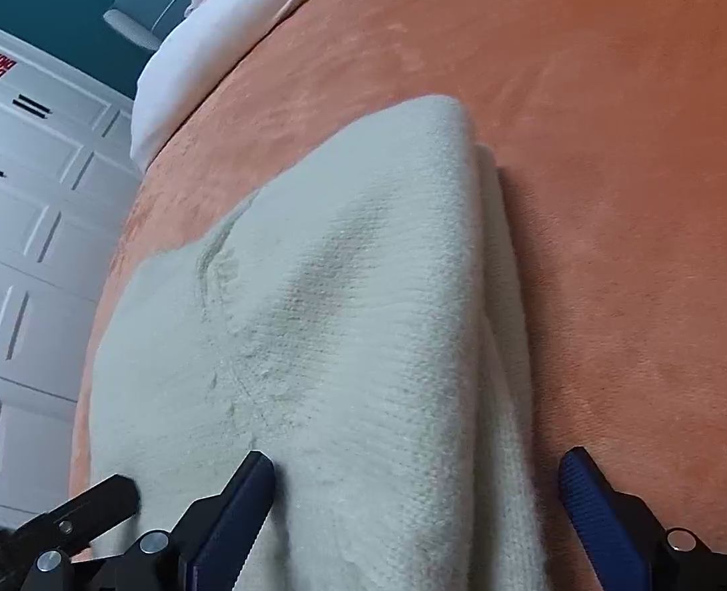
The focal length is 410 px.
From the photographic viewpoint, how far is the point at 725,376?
3.14 inches

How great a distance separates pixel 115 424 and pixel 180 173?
1.854 ft

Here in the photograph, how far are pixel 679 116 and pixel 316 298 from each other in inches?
6.05

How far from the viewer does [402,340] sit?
0.300 ft

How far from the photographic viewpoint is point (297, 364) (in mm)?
112

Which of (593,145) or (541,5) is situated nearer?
(593,145)

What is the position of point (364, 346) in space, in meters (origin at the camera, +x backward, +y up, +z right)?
(-0.098, -0.012, 0.000)

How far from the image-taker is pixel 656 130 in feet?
0.398

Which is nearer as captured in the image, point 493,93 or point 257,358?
point 257,358

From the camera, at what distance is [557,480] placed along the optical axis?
0.335 feet

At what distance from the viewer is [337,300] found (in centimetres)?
11.1

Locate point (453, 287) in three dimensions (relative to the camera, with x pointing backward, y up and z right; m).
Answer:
(-0.092, 0.002, 0.020)

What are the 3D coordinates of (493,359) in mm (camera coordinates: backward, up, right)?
(-94, -15, 31)

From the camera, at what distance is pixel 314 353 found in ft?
0.360

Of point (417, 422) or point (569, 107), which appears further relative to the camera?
point (569, 107)

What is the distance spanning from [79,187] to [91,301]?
55.4cm

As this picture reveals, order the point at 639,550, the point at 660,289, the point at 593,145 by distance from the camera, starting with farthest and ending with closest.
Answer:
the point at 593,145 > the point at 660,289 > the point at 639,550

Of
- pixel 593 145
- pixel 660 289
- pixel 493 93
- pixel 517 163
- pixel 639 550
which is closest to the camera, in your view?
pixel 639 550

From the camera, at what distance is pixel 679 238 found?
10.4cm

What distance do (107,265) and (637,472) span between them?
1775 mm

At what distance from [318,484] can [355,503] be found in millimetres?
14

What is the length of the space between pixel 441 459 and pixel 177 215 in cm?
53.8

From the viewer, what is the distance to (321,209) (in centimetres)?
13.4
